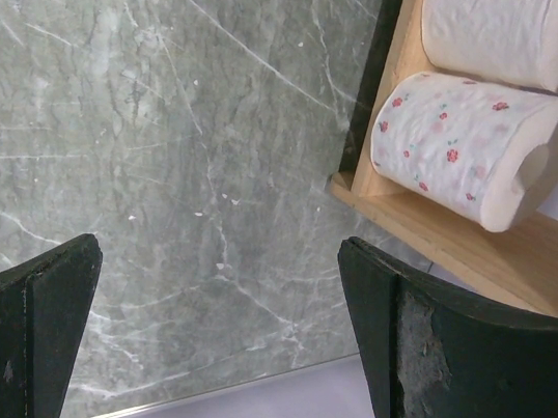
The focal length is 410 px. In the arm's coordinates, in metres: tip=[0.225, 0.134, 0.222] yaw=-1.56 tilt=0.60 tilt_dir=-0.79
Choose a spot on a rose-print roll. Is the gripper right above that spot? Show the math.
Rose-print roll: at (472, 144)
Spot straight below the gripper: (111, 101)
Offset right in the picture ≈ 0.225 m
Offset up in the picture ≈ -0.019 m
Picture right, in the arm's axes = (cos(yaw), sin(yaw)) = (cos(-1.56), sin(-1.56)) = (0.011, -1.000)
Picture up, in the arm's axes = (-sin(yaw), cos(yaw)) = (1.000, 0.011)
Move = offset right × picture right + offset up × picture up = 0.225 × (0.011, -1.000) + (-0.019) × (1.000, 0.011) = (-0.017, -0.225) m
New position = tip + move = (0.225, 0.134) + (-0.017, -0.225) = (0.208, -0.091) m
Distance to move = √((-0.017)² + (-0.225)²) = 0.226 m
Lined up (within 0.02 m)? 0.226 ≥ 0.02, so no
